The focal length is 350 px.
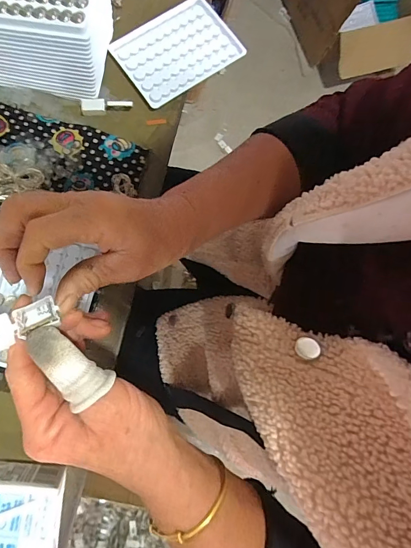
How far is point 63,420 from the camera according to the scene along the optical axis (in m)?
0.210

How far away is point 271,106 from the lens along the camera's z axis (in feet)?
3.770

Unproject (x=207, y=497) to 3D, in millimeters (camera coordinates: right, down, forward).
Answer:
(-3, 137, 253)

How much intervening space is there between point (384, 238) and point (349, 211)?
0.024 m

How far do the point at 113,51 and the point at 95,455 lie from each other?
1.253ft

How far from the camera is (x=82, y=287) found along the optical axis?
8.77 inches

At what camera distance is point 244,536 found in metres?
0.266

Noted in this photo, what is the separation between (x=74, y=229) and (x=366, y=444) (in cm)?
20.4

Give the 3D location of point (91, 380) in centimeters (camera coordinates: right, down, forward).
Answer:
(-6.9, 6.0, 21.1)

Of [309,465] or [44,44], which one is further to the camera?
[44,44]

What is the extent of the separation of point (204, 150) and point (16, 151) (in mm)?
856

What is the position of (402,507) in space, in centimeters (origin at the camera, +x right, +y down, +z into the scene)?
(9.1, 10.9, 21.3)

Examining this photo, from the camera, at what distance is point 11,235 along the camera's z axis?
7.82 inches

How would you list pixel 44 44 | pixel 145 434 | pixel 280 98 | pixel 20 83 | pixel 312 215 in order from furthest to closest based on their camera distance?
1. pixel 280 98
2. pixel 20 83
3. pixel 44 44
4. pixel 312 215
5. pixel 145 434

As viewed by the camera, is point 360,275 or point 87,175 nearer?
point 360,275

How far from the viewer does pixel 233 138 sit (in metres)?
1.120

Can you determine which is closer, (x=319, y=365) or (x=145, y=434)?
(x=145, y=434)

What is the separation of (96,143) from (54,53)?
9.5 centimetres

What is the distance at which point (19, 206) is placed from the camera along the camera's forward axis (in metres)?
0.195

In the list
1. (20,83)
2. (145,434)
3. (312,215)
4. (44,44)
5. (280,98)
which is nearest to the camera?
(145,434)

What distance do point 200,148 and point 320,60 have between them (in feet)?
1.565

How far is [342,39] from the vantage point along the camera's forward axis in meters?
1.040

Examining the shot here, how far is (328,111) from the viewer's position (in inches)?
12.74
